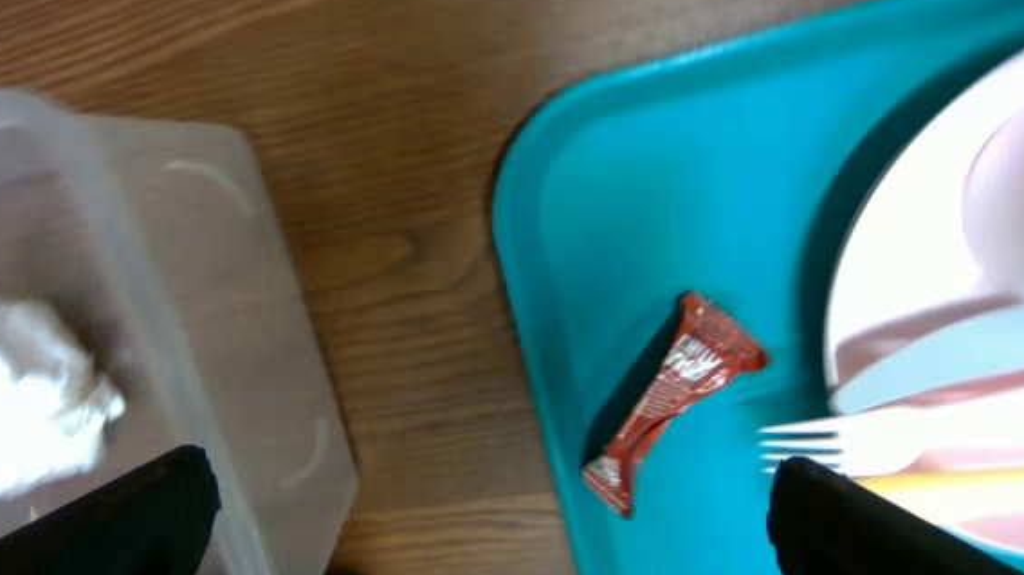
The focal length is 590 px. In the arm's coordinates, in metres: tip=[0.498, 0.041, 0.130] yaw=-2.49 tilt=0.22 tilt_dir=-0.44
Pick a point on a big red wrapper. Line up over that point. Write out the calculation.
Big red wrapper: at (714, 352)
Where the gripper would land: (527, 277)
Gap right in the picture ≈ 0.066 m
Gap up in the picture ≈ -0.022 m
Picture right, in the arm's axes = (cos(yaw), sin(yaw)) = (cos(-2.49), sin(-2.49)) = (-0.795, -0.606)
Picture up, in the arm's axes = (-sin(yaw), cos(yaw)) = (0.606, -0.795)
Move = gap right × picture right + gap up × picture up = 0.066 × (-0.795, -0.606) + (-0.022) × (0.606, -0.795) = (-0.066, -0.023) m
New position = tip + move = (0.498, 0.041) + (-0.066, -0.023) = (0.432, 0.018) m
Distance to move = √((-0.066)² + (-0.023)²) = 0.070 m
Lined up already (within 0.02 m)? 0.070 ≥ 0.02, so no
